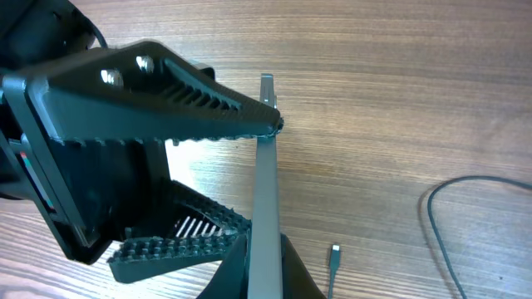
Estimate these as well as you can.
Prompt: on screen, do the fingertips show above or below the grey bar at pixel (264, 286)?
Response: Above.

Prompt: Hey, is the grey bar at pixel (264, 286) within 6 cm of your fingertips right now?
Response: Yep.

